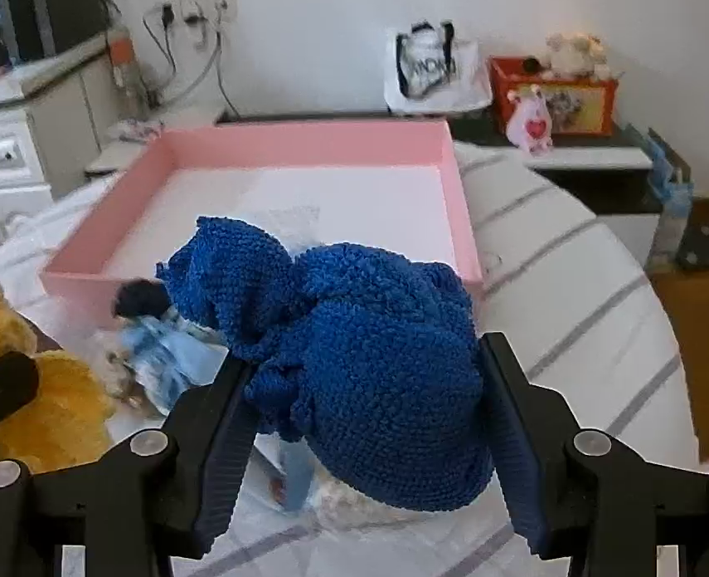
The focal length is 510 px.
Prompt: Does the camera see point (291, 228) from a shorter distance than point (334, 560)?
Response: No

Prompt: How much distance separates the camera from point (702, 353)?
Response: Around 46 inches

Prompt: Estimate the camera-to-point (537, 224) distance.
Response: Around 16 inches

